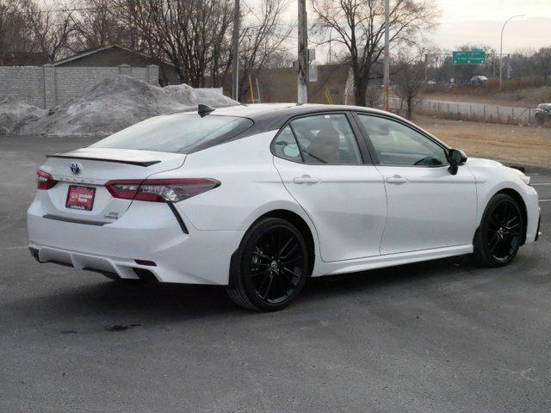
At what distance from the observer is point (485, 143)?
30562mm

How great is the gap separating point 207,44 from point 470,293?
46.3 m

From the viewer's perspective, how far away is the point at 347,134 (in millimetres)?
6641

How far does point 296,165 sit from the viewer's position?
6109 mm

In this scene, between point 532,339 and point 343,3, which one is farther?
point 343,3

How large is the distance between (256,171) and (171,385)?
193 cm

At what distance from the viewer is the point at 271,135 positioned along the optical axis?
610 cm

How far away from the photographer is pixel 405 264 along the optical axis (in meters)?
7.58

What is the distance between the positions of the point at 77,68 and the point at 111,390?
135ft

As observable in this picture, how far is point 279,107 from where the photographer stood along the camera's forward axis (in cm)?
654

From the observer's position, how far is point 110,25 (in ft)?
195

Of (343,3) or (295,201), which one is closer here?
(295,201)

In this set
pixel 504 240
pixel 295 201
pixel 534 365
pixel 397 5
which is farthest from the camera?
pixel 397 5

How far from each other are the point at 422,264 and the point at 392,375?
11.1 ft

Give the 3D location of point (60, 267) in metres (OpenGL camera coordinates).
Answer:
(-1.95, -0.55, -7.41)

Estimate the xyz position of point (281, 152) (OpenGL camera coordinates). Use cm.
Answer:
(5, 40, -611)

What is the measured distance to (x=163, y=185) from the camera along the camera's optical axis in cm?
536

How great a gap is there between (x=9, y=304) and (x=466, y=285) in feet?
12.2

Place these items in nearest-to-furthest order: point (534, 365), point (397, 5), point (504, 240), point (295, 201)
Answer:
point (534, 365) < point (295, 201) < point (504, 240) < point (397, 5)

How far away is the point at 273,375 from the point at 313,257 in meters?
1.71

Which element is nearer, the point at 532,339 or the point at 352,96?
the point at 532,339

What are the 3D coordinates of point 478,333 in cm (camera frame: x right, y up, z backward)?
(137, -86, -551)

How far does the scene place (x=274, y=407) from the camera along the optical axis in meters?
4.10
